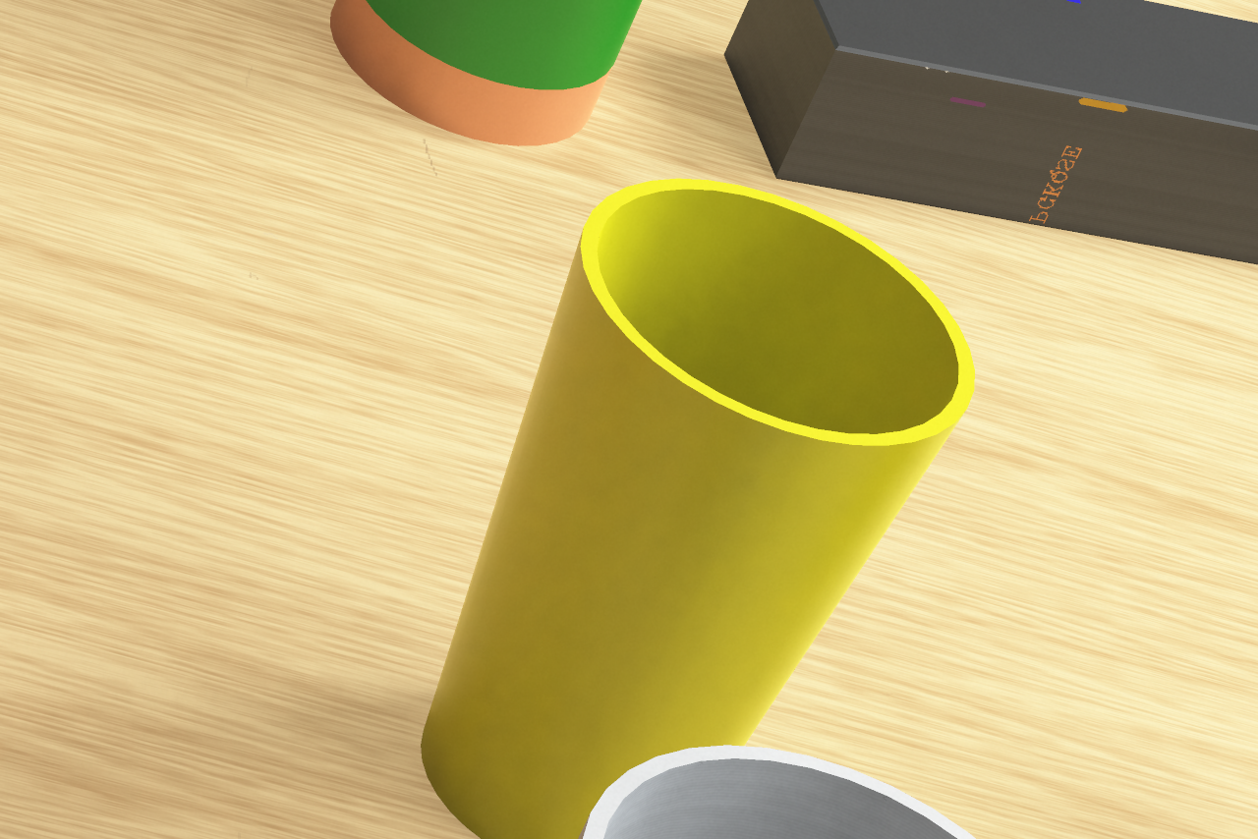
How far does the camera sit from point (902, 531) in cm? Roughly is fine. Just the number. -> 108
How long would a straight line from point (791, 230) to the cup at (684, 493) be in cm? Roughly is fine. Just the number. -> 7
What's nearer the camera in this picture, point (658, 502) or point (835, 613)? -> point (658, 502)
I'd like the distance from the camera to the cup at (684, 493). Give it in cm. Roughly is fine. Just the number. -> 90
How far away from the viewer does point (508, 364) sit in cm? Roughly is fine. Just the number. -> 108
